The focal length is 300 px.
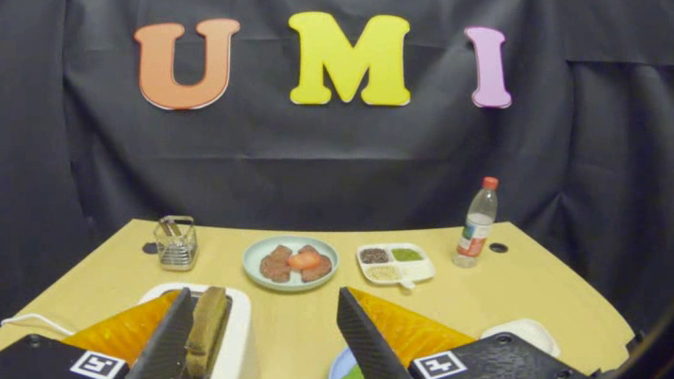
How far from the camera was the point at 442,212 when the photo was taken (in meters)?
1.025

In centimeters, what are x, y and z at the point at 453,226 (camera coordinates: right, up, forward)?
(43.5, -16.3, 105.6)

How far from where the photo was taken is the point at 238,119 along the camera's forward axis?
0.804 meters

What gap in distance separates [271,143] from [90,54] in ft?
2.151

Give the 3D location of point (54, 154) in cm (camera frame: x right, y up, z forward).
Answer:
(-79.6, 9.3, 57.9)

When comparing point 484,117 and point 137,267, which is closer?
point 137,267

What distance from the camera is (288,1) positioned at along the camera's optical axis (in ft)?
2.342

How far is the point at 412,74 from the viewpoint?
2.807ft

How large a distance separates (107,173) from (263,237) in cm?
55.0

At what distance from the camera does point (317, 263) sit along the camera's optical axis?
0.637 meters

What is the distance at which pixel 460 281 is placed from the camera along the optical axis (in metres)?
0.617

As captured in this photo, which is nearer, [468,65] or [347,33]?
[347,33]

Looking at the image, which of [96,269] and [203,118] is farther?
[203,118]

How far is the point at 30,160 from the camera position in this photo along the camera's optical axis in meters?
0.489

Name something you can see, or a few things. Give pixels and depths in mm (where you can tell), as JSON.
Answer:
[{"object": "small blue tray", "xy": [335, 377], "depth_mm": 338}, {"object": "red cap", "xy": [489, 184], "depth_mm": 604}, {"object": "pale green plate", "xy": [259, 276], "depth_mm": 578}, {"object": "white cable", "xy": [33, 316]}, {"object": "white divided dish", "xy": [394, 265], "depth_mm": 656}, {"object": "metal rack", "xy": [176, 243], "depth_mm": 539}]

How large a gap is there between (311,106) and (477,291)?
0.707 meters

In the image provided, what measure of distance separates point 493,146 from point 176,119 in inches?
41.15

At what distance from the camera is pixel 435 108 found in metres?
0.890
